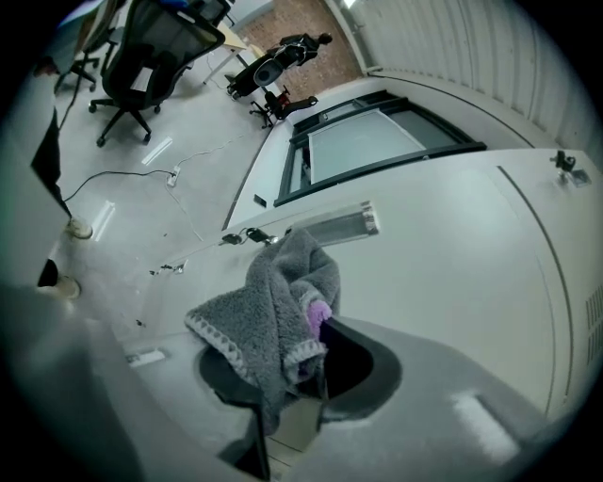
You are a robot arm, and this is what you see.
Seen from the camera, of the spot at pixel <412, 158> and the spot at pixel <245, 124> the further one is the spot at pixel <245, 124>.
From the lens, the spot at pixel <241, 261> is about 19 cm away.
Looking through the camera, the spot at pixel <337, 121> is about 195 cm away.
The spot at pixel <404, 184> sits 12 cm from the camera.
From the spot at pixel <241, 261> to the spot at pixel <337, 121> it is 276 cm.
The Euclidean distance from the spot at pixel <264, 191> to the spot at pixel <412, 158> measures 139 cm.
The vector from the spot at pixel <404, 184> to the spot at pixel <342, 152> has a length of 172 cm.
